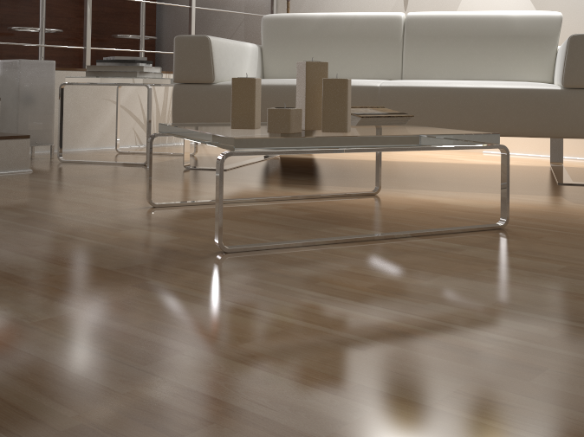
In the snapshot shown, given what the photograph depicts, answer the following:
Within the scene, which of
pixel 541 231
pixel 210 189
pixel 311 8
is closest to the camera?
pixel 541 231

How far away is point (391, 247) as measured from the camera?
5.79 ft

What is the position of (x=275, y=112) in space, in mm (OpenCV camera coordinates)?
(-40, -258, 1850)

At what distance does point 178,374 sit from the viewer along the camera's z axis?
1.02m

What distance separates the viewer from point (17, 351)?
3.62ft

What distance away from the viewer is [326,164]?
359 centimetres

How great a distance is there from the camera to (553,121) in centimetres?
276

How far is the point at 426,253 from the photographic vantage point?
5.59 ft

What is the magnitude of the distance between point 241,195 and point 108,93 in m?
2.05

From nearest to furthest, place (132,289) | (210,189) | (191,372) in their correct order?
(191,372) < (132,289) < (210,189)

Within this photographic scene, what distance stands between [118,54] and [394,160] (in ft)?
9.51

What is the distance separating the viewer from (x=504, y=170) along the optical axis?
78.2 inches

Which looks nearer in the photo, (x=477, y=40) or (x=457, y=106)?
(x=457, y=106)

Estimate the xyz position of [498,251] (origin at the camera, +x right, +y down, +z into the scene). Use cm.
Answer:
(46, 7, 173)

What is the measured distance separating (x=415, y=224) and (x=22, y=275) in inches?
39.5

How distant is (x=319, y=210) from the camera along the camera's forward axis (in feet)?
7.47

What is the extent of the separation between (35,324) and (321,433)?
1.82 ft

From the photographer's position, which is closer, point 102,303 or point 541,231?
point 102,303

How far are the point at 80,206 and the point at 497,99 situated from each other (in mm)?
1535

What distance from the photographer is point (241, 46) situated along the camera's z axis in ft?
11.3

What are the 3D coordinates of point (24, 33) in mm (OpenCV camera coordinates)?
(-1863, -1281, 5244)

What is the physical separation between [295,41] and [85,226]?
1.92m
